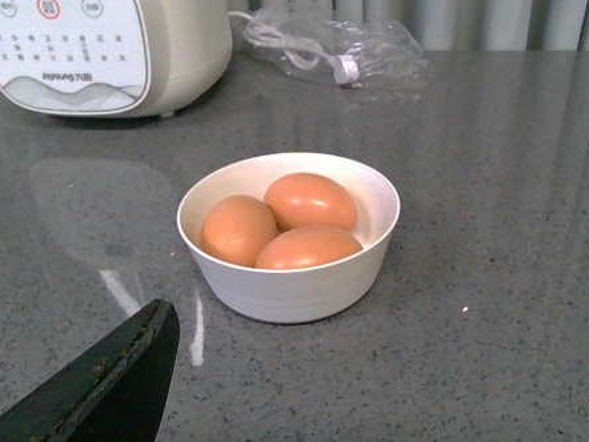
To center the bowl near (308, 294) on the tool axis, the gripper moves 2.4 centimeters to the left and 9.5 centimeters down.
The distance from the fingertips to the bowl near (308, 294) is 15.2 centimeters.
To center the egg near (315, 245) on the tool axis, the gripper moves 2.1 centimeters to the left and 7.9 centimeters down.
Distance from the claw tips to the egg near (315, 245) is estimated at 15.6 centimeters.
